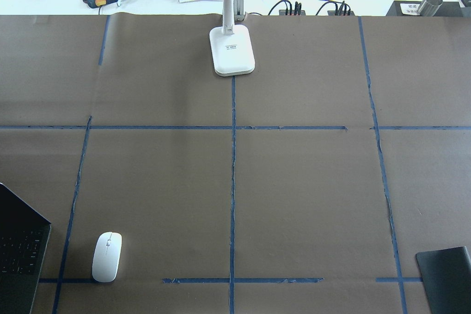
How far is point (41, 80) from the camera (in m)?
0.94
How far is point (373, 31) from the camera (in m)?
1.02
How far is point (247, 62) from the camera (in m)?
0.95
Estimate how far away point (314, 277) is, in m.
0.76
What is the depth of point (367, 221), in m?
0.81
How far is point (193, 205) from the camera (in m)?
0.82
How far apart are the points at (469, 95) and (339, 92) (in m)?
0.38
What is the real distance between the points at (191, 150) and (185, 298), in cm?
37.2
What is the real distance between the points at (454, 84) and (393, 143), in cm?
28.8
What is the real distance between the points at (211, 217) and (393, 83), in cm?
66.6
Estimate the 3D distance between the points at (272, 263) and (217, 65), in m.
0.58
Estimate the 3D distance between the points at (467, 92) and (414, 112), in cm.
17.6
